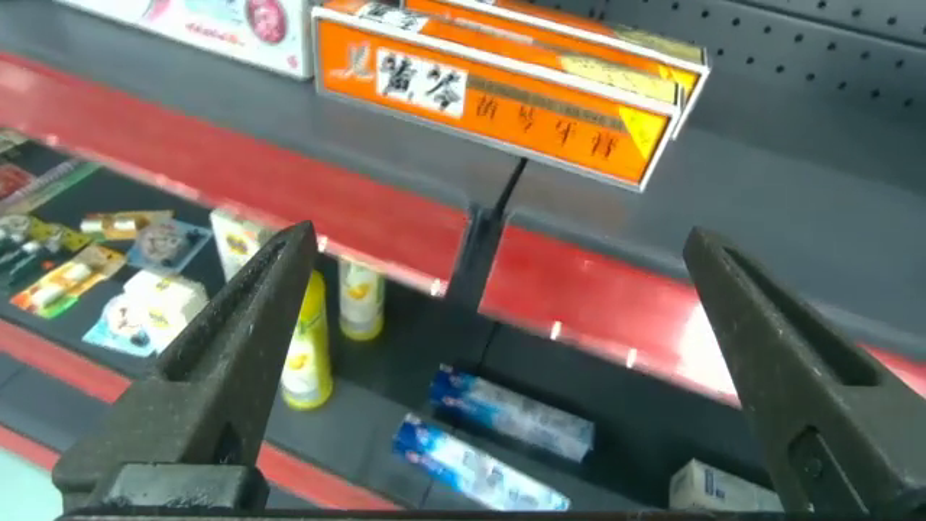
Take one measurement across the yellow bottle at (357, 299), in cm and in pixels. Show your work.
Actual size: about 5.6 cm
Edges: (339, 299), (384, 299)
Size in the image = 384 - 339 = 45 px
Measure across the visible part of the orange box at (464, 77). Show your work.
Actual size: about 19.2 cm
Edges: (313, 32), (668, 139)
Size in the image = sqrt((668 - 313)^2 + (139 - 32)^2) = 371 px
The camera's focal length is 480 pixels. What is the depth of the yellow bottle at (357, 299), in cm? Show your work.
Depth = focal length * actual size / size in the image = 480 * 5.6 / 45 = 59.7 cm
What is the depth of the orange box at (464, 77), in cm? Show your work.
Depth = focal length * actual size / size in the image = 480 * 19.2 / 371 = 24.8 cm
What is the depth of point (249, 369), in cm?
8.9
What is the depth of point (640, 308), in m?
0.211
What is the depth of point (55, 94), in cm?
26.2
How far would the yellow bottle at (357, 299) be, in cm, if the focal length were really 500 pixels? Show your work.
Depth = focal length * actual size / size in the image = 500 * 5.6 / 45 = 62.2 cm
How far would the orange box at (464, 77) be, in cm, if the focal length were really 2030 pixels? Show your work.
Depth = focal length * actual size / size in the image = 2030 * 19.2 / 371 = 105.1 cm
